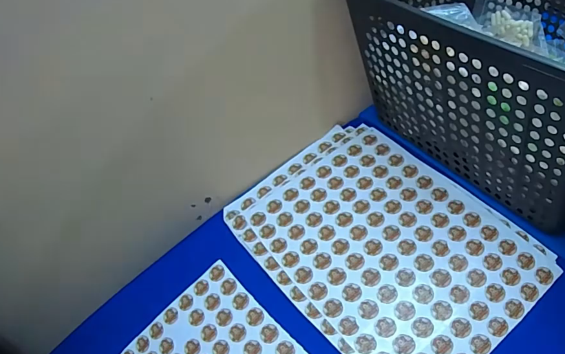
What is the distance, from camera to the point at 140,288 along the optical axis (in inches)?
28.09

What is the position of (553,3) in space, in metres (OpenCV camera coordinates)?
(0.520, -0.378, 0.619)

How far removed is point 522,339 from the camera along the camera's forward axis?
445mm

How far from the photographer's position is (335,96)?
799 mm

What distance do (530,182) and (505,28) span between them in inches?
16.62

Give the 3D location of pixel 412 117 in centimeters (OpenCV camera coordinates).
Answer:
(22.0, -10.3, 65.1)

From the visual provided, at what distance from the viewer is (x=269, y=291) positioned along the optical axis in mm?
625

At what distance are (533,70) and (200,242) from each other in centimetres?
61.8

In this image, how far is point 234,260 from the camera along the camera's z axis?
0.69 metres

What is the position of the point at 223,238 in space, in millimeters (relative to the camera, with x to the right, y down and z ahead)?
(-114, 109, 729)

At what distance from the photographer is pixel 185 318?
0.64m

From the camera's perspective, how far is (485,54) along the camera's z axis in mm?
401

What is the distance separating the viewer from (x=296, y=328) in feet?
1.88

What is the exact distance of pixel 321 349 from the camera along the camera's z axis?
0.54 meters
